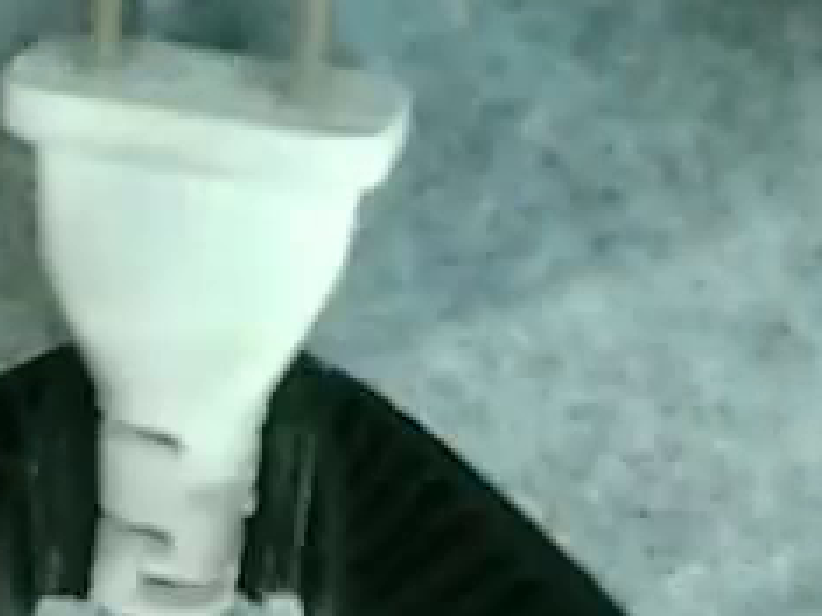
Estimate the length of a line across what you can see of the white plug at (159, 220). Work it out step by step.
Actual size: about 2.0 cm
Opposite edges: (38, 176), (334, 285)
Size in the image = sqrt((334 - 38)^2 + (285 - 176)^2) = 315 px
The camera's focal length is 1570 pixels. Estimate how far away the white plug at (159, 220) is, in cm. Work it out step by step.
Distance = focal length * actual size / size in the image = 1570 * 2.0 / 315 = 10.0 cm
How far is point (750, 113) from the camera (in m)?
0.10
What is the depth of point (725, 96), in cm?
10.2
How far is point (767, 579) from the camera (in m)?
0.13
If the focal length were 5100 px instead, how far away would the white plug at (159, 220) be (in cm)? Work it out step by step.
Distance = focal length * actual size / size in the image = 5100 * 2.0 / 315 = 32.4 cm
